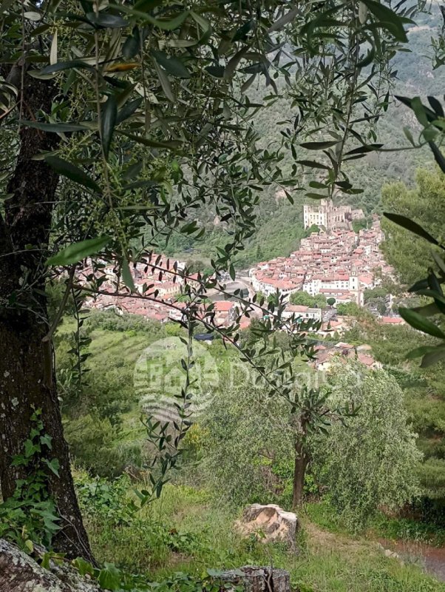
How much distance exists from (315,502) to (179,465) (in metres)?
9.80

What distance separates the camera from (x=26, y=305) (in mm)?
1307

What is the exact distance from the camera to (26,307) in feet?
4.16

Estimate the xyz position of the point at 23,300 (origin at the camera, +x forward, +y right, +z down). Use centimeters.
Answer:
(136, -47, 1)

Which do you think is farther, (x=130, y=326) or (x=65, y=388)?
(x=130, y=326)

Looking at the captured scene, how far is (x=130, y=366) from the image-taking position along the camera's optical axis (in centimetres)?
1495

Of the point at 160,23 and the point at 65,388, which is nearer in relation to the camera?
the point at 160,23

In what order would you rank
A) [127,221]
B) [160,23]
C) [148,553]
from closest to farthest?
[160,23], [127,221], [148,553]

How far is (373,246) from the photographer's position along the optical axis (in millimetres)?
21047

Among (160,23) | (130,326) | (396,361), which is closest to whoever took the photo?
(160,23)

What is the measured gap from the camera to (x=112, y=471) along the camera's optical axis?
828 cm

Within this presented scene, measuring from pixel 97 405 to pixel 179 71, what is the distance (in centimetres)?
868

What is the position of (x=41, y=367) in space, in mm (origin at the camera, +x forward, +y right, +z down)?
(1583, -492, 194)

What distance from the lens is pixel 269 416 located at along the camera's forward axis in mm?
9680

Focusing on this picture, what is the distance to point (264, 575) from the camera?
158 cm

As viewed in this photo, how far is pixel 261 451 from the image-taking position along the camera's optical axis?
10609mm

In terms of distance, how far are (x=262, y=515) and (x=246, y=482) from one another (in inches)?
116

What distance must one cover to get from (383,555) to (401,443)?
6.57 feet

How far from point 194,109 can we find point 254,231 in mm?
704

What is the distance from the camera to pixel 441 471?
9.51 meters

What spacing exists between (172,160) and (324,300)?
843 inches

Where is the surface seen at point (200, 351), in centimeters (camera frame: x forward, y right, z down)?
(1335, -50, 126)

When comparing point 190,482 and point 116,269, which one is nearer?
point 116,269
